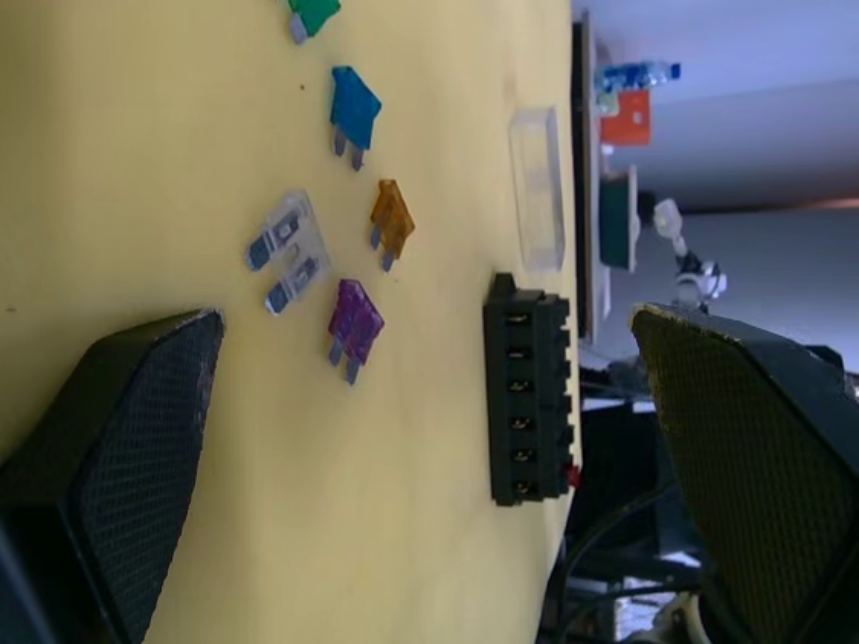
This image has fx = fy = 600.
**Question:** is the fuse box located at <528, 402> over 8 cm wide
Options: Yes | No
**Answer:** No

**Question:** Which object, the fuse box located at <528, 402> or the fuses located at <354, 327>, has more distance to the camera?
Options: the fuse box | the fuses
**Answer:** the fuse box

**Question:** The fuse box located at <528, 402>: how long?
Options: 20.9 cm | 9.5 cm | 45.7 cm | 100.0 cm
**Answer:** 9.5 cm

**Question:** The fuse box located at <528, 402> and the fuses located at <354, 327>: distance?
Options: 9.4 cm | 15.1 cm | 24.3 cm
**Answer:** 15.1 cm

